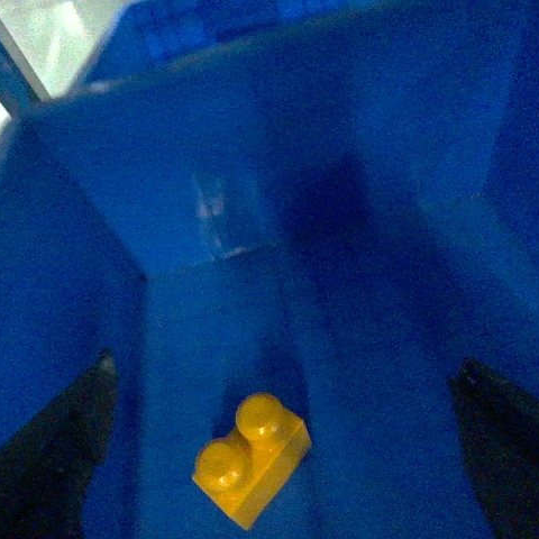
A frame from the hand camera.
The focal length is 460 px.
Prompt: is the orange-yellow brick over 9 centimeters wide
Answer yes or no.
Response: no

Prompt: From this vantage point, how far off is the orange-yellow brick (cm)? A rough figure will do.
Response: 24 centimeters

